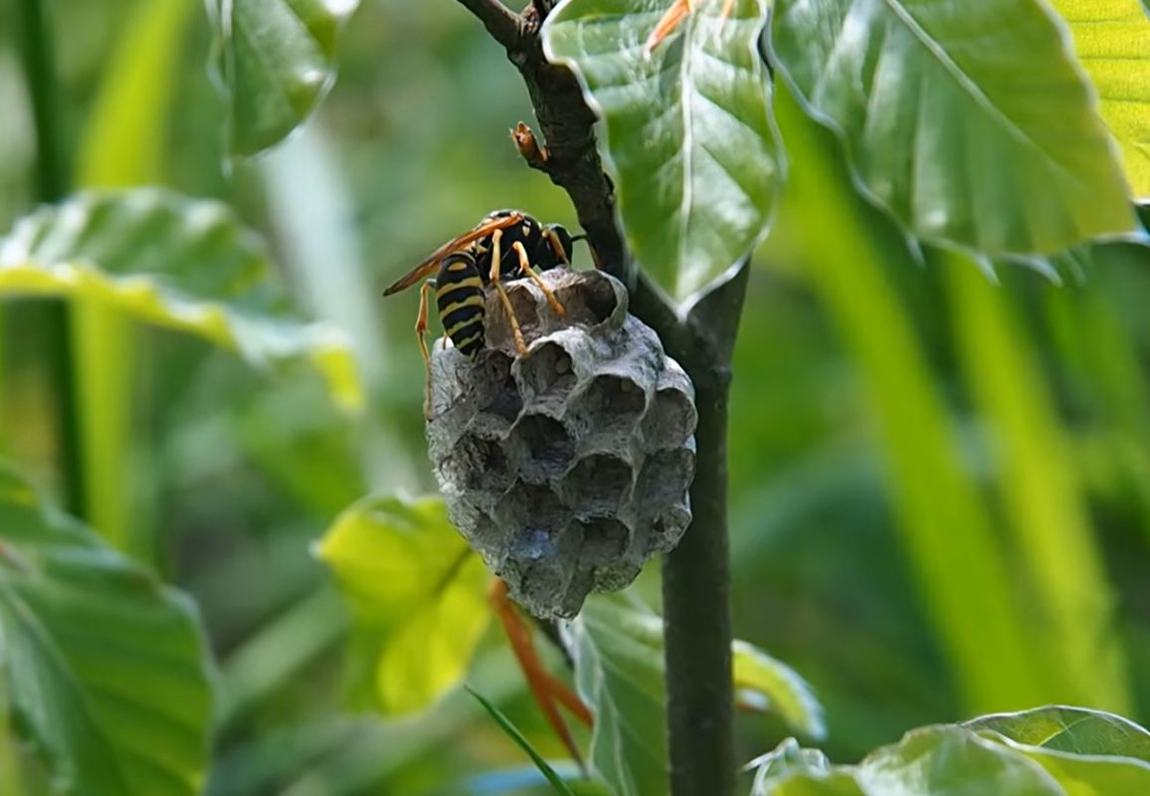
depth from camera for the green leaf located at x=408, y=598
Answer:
226 mm.
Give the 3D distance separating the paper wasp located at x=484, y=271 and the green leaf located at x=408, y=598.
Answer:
50 mm.
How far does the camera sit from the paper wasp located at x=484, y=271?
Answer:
188 mm.
